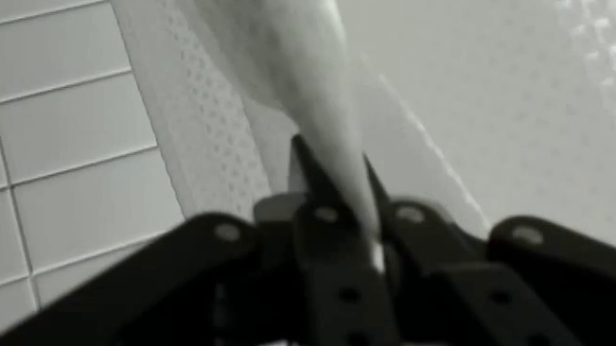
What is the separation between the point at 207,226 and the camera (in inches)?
4.65

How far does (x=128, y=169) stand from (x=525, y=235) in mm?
481

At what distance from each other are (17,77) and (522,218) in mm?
533

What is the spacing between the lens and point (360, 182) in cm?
14.1

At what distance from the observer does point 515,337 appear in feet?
0.312

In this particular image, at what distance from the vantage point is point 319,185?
5.62 inches

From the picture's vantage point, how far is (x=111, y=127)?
57.6 cm

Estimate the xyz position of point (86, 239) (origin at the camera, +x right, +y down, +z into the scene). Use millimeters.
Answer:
(-177, 54, 544)

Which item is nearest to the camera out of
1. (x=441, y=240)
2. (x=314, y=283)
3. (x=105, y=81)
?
(x=314, y=283)

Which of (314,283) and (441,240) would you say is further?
(441,240)

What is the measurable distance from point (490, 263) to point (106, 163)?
493 mm

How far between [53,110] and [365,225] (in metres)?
0.498

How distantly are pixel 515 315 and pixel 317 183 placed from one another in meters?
0.054

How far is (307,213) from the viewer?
13.0 cm

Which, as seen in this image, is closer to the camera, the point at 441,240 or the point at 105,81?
the point at 441,240

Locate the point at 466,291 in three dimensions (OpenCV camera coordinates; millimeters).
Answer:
(22, 16, 103)

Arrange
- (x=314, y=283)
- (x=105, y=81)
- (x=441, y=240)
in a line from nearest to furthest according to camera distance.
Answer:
1. (x=314, y=283)
2. (x=441, y=240)
3. (x=105, y=81)

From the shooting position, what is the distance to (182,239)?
115 mm

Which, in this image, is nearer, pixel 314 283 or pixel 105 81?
pixel 314 283

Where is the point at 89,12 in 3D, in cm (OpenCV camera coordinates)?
(-19.9, -14.6, 60.4)

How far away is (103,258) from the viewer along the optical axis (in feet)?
1.781

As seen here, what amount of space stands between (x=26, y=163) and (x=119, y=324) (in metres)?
0.502

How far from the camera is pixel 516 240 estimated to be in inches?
4.92
